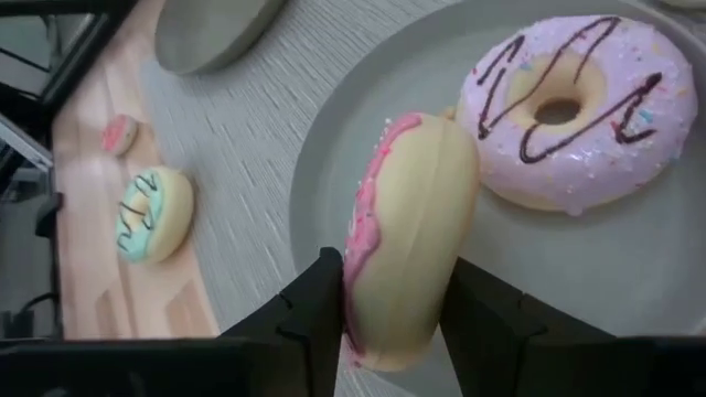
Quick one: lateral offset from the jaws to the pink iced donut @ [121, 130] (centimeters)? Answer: 26.4 centimeters left
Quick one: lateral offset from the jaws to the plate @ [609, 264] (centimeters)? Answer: 8.8 centimeters right
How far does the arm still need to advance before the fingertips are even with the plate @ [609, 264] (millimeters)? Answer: 24 millimeters
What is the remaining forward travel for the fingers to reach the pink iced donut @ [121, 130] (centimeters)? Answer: 29.2 centimeters
